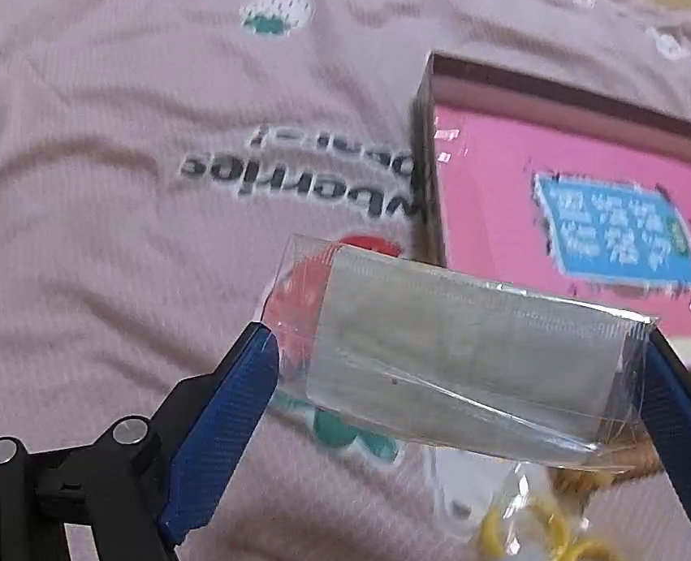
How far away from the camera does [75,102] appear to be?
0.888ft

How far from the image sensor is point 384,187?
28.0 centimetres

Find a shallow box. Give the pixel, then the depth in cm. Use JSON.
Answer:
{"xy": [611, 107], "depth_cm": 33.5}

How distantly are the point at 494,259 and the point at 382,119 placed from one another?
113 mm

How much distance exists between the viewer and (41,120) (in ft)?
0.845

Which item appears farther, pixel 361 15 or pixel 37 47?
pixel 361 15

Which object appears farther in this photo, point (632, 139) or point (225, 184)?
point (632, 139)

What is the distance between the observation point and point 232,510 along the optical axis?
17.8 cm

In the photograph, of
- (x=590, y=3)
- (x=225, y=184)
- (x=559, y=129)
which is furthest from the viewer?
(x=590, y=3)

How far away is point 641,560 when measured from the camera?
17.8cm

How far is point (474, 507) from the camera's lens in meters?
0.190

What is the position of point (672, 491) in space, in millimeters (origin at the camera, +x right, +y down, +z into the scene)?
(156, 116, 199)

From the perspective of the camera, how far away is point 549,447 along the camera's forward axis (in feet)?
0.338

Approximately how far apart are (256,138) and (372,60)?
0.114 metres

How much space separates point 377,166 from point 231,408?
21.6 centimetres

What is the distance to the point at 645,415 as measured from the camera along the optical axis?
0.092 metres

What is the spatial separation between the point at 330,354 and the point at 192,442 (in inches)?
1.66

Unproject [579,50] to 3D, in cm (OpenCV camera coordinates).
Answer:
(21.9, -21.8, 40.3)

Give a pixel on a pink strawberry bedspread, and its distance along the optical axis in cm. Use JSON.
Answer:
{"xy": [83, 170], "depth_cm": 25.2}

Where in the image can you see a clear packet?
[472,375]
